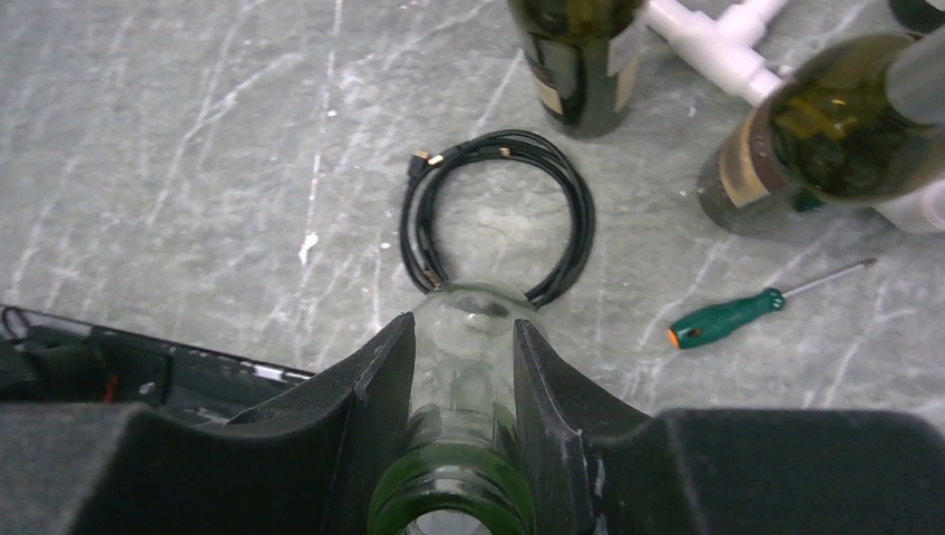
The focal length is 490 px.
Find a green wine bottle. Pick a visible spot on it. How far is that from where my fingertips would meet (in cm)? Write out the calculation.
Where the fingertips would meet: at (462, 326), depth ≈ 14.9 cm
Green wine bottle: at (841, 139), depth ≈ 19.4 cm
Ahead = object depth − fingertip depth = 19.4 − 14.9 = 4.5 cm
Right of the fingertips ≈ 15.2 cm
Down from the fingertips ≈ -6.9 cm
Total distance = √(ahead² + right² + down²) = √(4.5² + 15.2² + (-6.9)²) = 17.3 cm
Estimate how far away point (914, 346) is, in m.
0.357
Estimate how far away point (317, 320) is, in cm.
47.2
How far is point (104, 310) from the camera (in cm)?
53.6
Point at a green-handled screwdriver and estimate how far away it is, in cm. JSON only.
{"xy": [713, 322], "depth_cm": 36.8}
